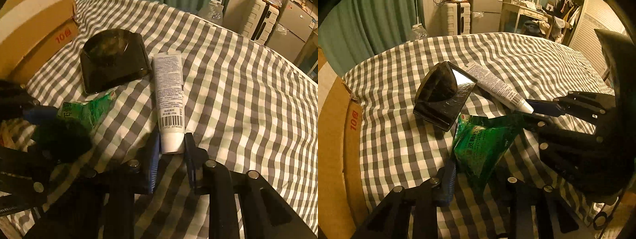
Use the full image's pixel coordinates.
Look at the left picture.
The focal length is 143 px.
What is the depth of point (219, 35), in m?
0.192
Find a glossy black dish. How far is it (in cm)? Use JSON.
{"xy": [112, 60], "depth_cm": 12.1}
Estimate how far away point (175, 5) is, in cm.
162.4
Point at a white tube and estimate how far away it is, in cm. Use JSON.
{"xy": [170, 83], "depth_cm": 12.7}
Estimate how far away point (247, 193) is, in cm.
5.2
